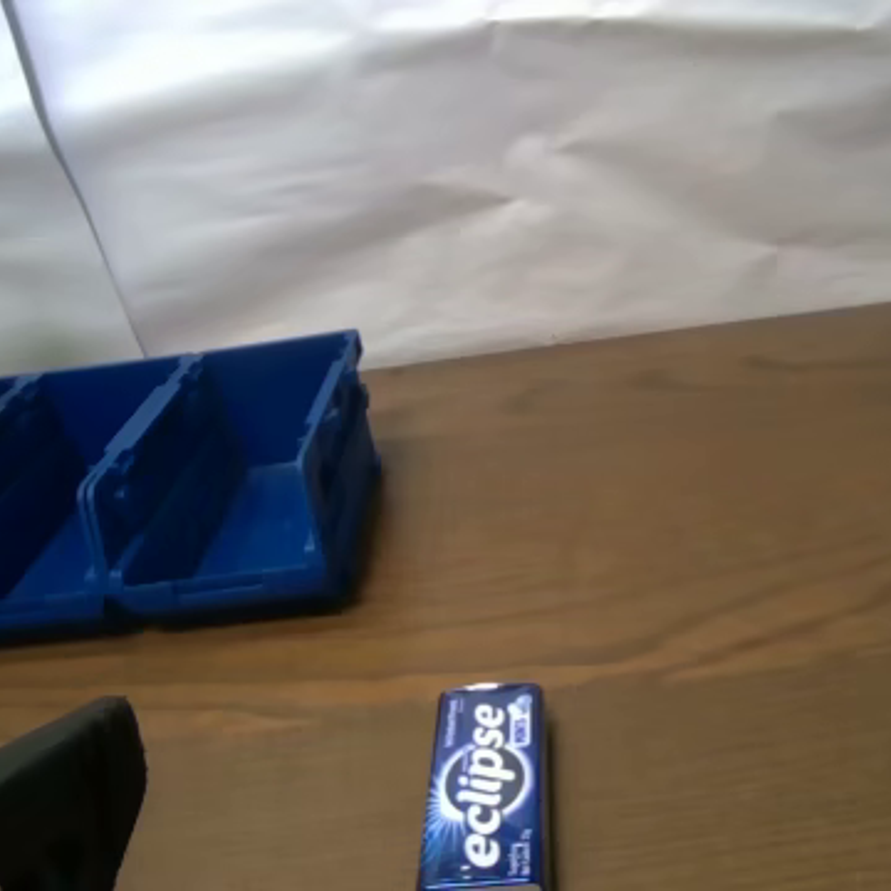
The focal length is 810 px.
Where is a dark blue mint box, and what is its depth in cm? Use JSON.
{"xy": [486, 815], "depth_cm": 25.7}
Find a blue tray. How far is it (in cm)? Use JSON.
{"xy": [80, 498], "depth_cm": 35.0}
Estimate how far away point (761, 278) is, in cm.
60.5
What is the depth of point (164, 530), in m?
0.400
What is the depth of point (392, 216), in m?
0.567
